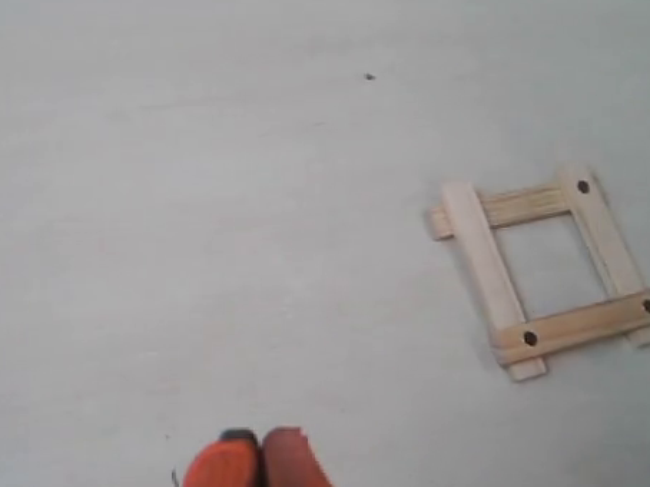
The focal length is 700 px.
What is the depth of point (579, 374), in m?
0.369
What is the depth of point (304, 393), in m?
0.336
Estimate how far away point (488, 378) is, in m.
0.358
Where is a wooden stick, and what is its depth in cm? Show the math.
Location: (551, 334)
Opposite edges: (581, 308), (590, 341)
Size in the image = sqrt((590 - 581)^2 + (341 - 308)^2) = 34 px
Actual size ≈ 1.8 cm
Distance = focal length * actual size / size in the image = 700 * 1.8 / 34 = 37.1 cm
